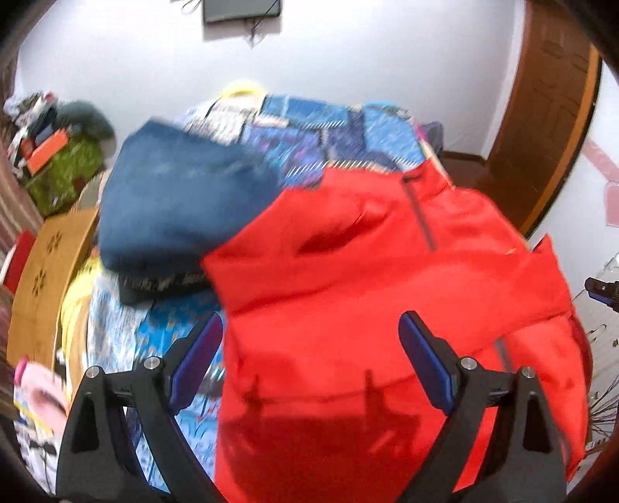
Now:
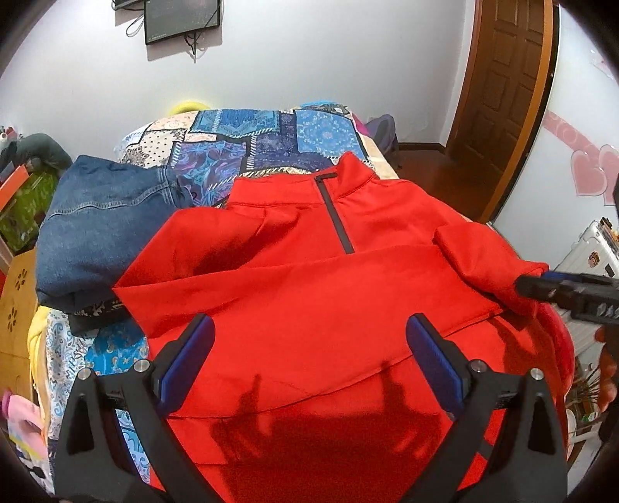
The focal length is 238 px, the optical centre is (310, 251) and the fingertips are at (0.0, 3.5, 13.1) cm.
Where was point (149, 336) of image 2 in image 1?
[234, 313]
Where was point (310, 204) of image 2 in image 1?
[398, 202]
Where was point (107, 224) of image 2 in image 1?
[196, 193]
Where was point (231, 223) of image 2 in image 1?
[338, 209]
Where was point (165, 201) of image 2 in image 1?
[258, 177]
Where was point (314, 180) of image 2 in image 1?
[401, 179]
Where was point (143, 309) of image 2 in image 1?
[237, 284]
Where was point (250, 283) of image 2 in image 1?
[350, 268]
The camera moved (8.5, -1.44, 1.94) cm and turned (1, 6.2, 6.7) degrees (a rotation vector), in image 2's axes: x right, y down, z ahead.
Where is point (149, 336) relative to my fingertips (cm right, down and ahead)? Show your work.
Same point in image 1: (234, 313)
Lens distortion: too large to triangulate
Depth by eye ≈ 22.4 cm
Right of the camera ≈ -19.5 cm
Down from the camera ≈ 10.3 cm
From the fingertips = (right, down, depth) - fingertips = (-19.5, 10.3, 22.4) - (0.0, 3.5, 13.1) = (-19.5, 6.8, 9.3) cm
If I closed now, would that point be between the fingertips? no
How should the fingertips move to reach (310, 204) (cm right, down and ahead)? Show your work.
Same point in image 1: (398, 202)
Lens distortion: too large to triangulate
Depth by eye ≈ 32.1 cm
Right of the camera = (x - centre x) * depth / focal length = (310 - 310) * 32.1 / 238 = 0.0 cm
Down from the camera = (y - centre y) * depth / focal length = (204 - 251) * 32.1 / 238 = -6.3 cm
From the fingertips = (right, down, depth) - fingertips = (0.0, -6.3, 32.1) - (0.0, 3.5, 13.1) = (0.0, -9.8, 19.0) cm
If I closed now, would that point be between the fingertips? no
